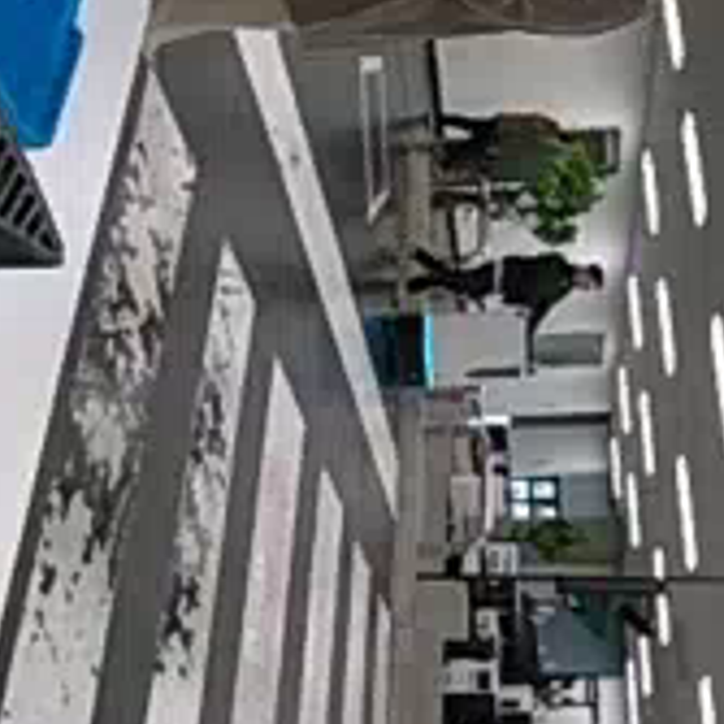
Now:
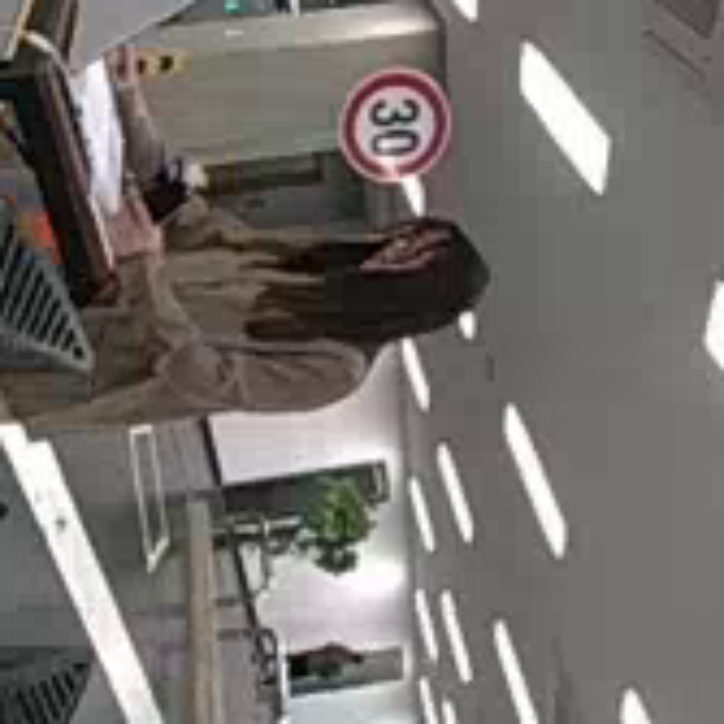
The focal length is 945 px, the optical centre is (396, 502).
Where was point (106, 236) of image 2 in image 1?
out of view
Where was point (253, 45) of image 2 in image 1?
out of view
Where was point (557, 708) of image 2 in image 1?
out of view
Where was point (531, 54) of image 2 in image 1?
out of view
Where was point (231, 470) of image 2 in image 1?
[456, 124]
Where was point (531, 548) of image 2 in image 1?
out of view
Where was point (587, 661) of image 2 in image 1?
out of view
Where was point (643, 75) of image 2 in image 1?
out of view
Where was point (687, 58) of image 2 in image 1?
out of view
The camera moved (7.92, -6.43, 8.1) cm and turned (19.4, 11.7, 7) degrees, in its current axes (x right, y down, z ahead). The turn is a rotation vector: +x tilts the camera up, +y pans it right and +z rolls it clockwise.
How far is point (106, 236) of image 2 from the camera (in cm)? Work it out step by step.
In image 1: out of view, so can't triangulate
Depth by eye ≈ 137.0 cm
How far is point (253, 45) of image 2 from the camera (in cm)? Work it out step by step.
In image 1: out of view, so can't triangulate
Depth by eye ≈ 592.5 cm
